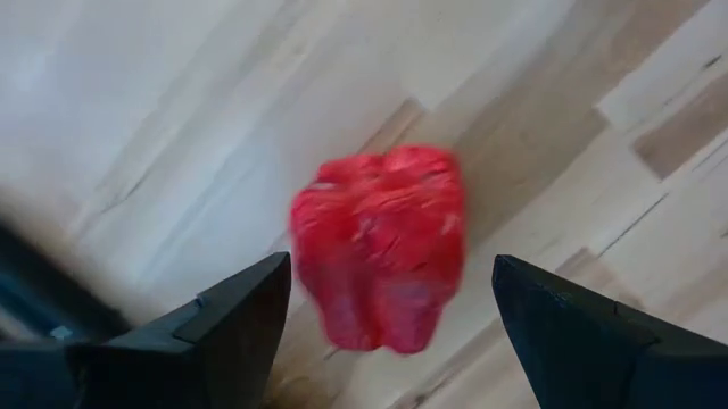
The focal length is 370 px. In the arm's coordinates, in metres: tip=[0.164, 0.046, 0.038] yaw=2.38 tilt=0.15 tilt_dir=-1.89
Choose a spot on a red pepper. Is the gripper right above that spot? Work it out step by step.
Red pepper: pixel (381, 243)
Going straight down, the gripper lands at: (400, 272)
Error right in the image ≈ -0.005 m
Error up in the image ≈ 0.010 m
Image right, in the arm's axes = (cos(yaw), sin(yaw)) = (cos(2.38), sin(2.38)) = (-0.724, 0.690)
Image up, in the arm's axes = (-sin(yaw), cos(yaw)) = (-0.690, -0.724)
Move = error right × image right + error up × image up = -0.005 × (-0.724, 0.690) + 0.010 × (-0.690, -0.724) = (-0.003, -0.011) m
Target = tip + move = (0.164, 0.046) + (-0.003, -0.011) = (0.161, 0.035) m
Length of the move = √((-0.003)² + (-0.011)²) = 0.011 m
Lined up (within 0.02 m)? 0.011 < 0.02, so yes
